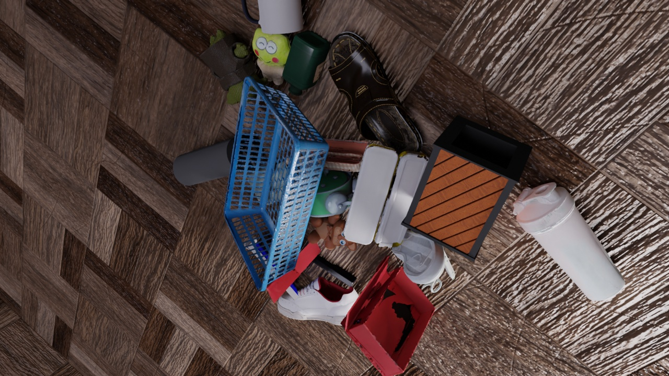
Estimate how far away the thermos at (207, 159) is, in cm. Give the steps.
Edge pixels: (173, 174), (232, 156)
Actual size parallel to the image plane ≈ 14.7 cm
Apparent size = √((232 − 173)² + (174 − 156)²) = 62 px
Focal length ≈ 480 px
Distance = focal length × actual size ÷ apparent size = 480 × 14.7 ÷ 62 = 113.8 cm
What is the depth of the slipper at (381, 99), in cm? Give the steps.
Edge pixels: (337, 35), (402, 152)
Actual size parallel to the image plane ≈ 24.8 cm
Apparent size = √((402 − 337)² + (152 − 35)²) = 134 px
Distance = focal length × actual size ÷ apparent size = 480 × 24.8 ÷ 134 = 88.8 cm
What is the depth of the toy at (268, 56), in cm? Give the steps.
Edge pixels: (275, 34), (275, 85)
Actual size parallel to the image plane ≈ 10.3 cm
Apparent size = 85 − 34 = 51 px
Distance = focal length × actual size ÷ apparent size = 480 × 10.3 ÷ 51 = 96.9 cm
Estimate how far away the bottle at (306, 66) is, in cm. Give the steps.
Edge pixels: (315, 32), (295, 95)
Actual size parallel to the image plane ≈ 12.8 cm
Apparent size = √((315 − 295)² + (95 − 32)²) = 66 px
Distance = focal length × actual size ÷ apparent size = 480 × 12.8 ÷ 66 = 93.1 cm
